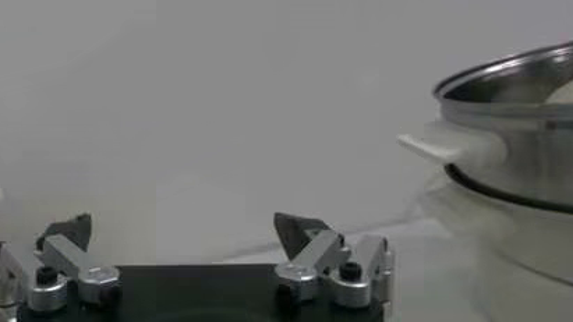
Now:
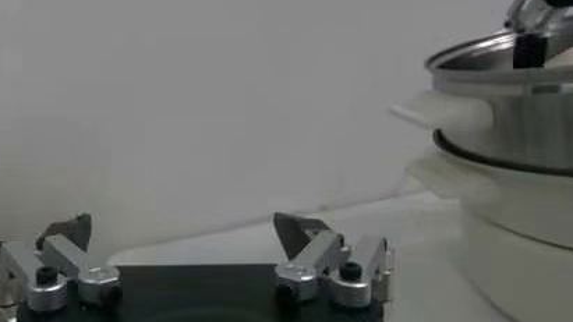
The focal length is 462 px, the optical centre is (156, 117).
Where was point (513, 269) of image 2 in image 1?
[533, 308]
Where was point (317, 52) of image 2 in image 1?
[321, 76]
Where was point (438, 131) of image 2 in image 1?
[450, 165]
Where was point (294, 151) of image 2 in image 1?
[301, 176]
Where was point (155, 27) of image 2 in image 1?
[158, 53]
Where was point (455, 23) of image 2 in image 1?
[460, 46]
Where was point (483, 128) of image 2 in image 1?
[496, 163]
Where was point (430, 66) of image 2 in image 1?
[438, 93]
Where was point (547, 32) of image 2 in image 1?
[558, 57]
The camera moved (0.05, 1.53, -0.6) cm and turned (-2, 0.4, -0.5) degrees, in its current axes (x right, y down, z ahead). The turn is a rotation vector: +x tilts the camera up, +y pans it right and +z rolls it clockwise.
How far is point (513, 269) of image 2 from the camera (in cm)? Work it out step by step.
In image 1: (533, 308)
Lens distortion: small
Without the rotation = (533, 308) rotated by (2, -0.4, 0.5) degrees = (521, 292)
Disparity in y = 292 − 269 = 23 px
Pixels from centre = 292 − 117 = 175 px
Depth = (focal length × move down − pixels from centre × move ahead) ÷ disparity = (462 × 1.53 − 175 × (-0.6)) ÷ 23 = (706.86 − (-105)) ÷ 23 = 811.86 ÷ 23 = 35.3 cm
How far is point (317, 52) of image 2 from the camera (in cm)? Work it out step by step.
In image 1: (321, 76)
Lens distortion: small
Without the rotation = (321, 76) rotated by (2, -0.4, 0.5) degrees = (318, 61)
Disparity in y = 61 − 52 = 9 px, too small to triangulate
Depth by eye ≈ 65.2 cm
